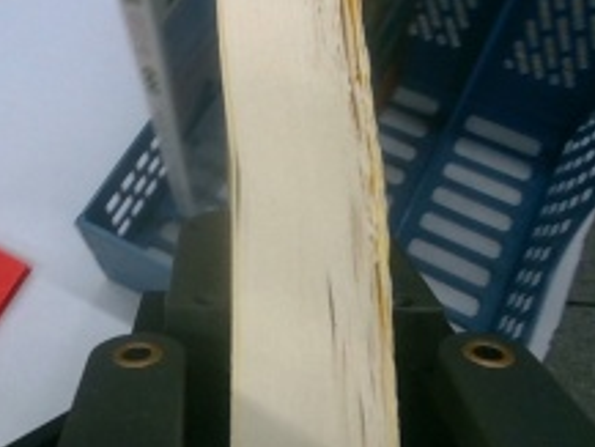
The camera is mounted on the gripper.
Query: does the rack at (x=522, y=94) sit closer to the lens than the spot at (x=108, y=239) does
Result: no
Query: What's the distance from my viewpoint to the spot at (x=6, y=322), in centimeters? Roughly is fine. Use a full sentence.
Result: In this image, the depth of the spot at (x=6, y=322) is roughly 39cm.
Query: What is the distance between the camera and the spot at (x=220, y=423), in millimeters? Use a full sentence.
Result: The spot at (x=220, y=423) has a depth from the camera of 79mm.
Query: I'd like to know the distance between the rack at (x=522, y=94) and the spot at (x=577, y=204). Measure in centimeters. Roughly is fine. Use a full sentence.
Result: The 3D distance between the rack at (x=522, y=94) and the spot at (x=577, y=204) comes to 14cm.
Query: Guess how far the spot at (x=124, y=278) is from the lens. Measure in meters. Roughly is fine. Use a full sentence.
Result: The distance between the lens and the spot at (x=124, y=278) is 0.39m.
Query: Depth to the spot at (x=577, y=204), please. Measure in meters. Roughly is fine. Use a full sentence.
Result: The z-distance from the camera to the spot at (x=577, y=204) is 0.35m.
